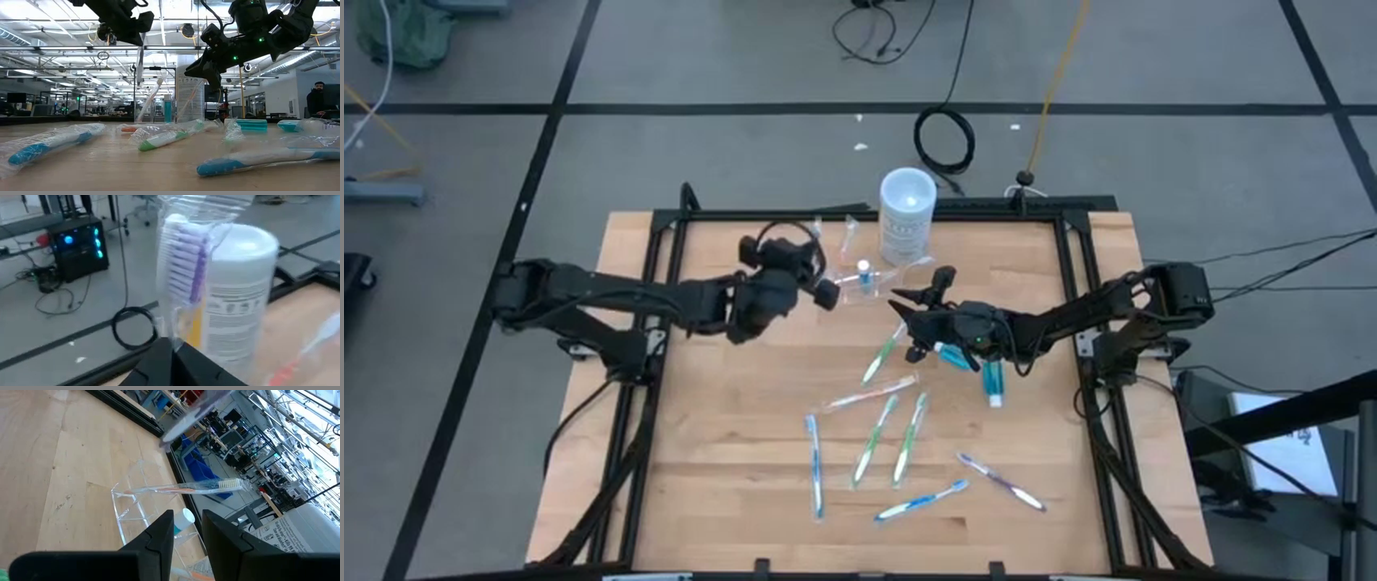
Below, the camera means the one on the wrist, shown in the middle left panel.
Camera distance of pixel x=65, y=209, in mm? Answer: 2433mm
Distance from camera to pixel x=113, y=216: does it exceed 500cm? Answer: Nope
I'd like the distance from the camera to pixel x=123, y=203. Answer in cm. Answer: 385cm
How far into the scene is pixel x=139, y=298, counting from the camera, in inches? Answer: 82in
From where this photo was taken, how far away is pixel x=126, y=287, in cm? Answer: 222cm
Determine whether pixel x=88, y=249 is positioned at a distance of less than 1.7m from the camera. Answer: Nope
